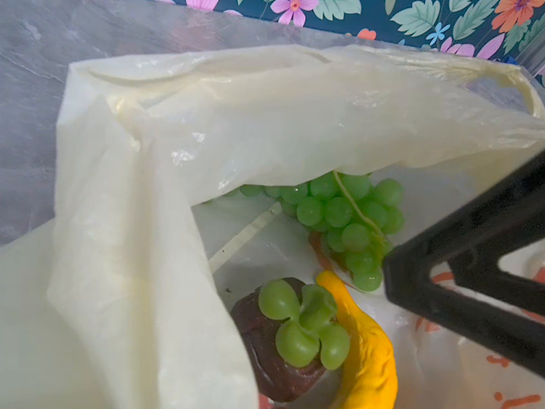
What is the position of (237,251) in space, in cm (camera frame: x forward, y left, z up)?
(25.6, 2.6, -3.2)

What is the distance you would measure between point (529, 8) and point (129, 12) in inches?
23.93

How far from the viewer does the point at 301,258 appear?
27.5cm

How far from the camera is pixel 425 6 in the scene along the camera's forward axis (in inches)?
22.76

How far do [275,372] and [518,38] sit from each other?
0.726 meters

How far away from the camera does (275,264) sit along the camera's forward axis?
263mm

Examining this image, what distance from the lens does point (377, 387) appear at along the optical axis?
0.200 meters

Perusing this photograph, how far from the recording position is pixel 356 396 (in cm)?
19.5

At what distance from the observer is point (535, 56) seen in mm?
718

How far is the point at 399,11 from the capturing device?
1.864 feet

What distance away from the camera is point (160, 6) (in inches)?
15.76

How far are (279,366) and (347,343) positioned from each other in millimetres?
40

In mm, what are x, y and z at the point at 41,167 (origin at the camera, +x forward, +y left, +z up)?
(235, 156, 23)

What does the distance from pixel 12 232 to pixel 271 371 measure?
16.7 centimetres

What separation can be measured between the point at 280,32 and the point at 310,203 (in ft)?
0.913

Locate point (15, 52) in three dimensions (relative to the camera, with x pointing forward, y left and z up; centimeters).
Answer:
(28.9, 20.8, 11.5)

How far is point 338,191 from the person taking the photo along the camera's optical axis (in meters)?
0.258
